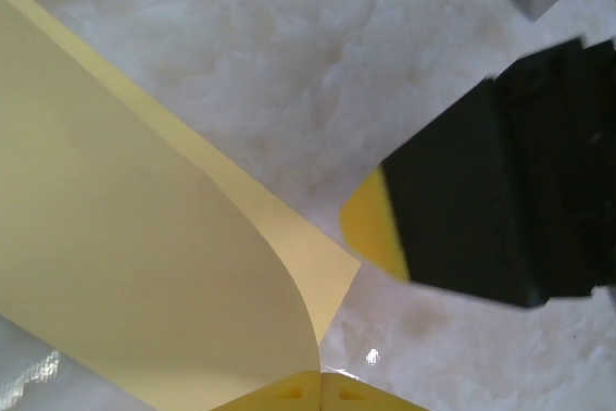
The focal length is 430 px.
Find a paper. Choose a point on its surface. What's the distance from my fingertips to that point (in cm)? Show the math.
Where the fingertips would meet: at (321, 394), depth ≈ 9.4 cm
Paper: at (115, 251), depth ≈ 15.8 cm
Ahead = object depth − fingertip depth = 15.8 − 9.4 = 6.4 cm
Right of the fingertips ≈ -7.6 cm
Down from the fingertips ≈ -2.9 cm
Total distance = √(ahead² + right² + down²) = √(6.4² + (-7.6)² + (-2.9)²) = 10.4 cm
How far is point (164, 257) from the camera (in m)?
0.165
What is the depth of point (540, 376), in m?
0.249
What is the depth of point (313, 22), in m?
0.215
